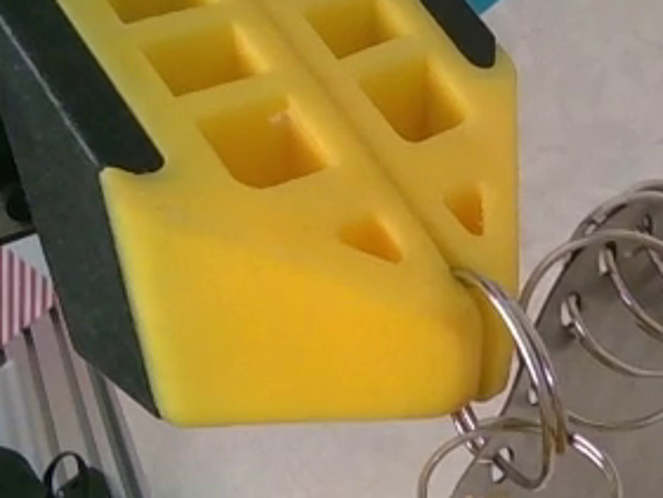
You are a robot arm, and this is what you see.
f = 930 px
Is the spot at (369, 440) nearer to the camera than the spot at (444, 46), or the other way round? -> the spot at (444, 46)
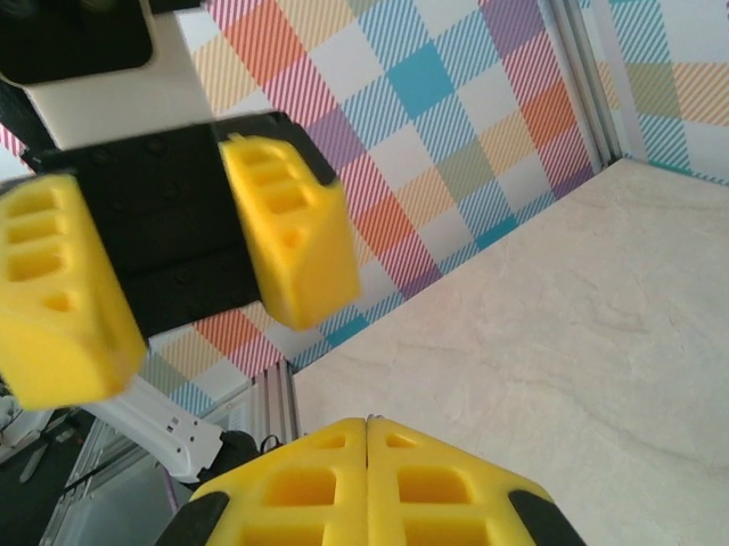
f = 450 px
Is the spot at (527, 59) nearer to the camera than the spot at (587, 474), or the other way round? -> the spot at (587, 474)
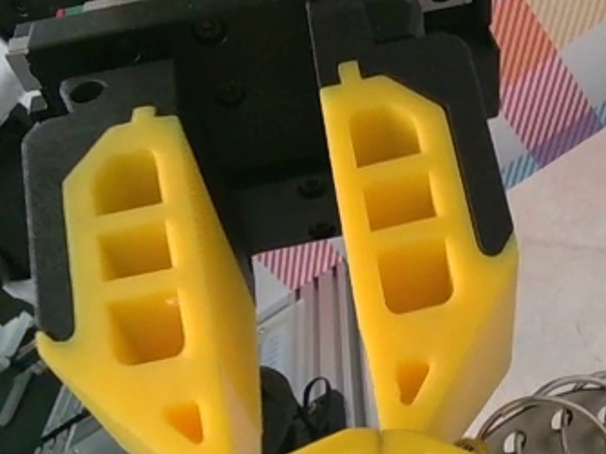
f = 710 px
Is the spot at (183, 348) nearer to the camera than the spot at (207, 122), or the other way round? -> the spot at (183, 348)
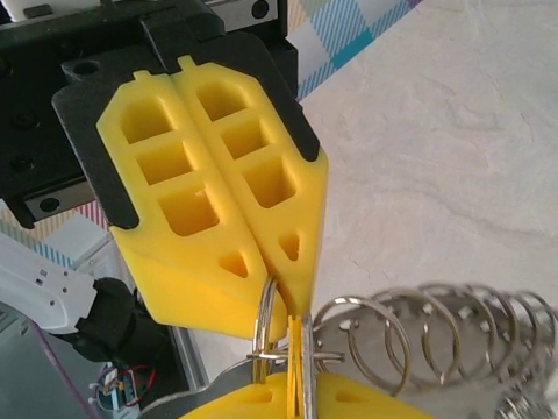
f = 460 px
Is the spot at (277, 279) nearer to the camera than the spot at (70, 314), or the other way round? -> the spot at (277, 279)
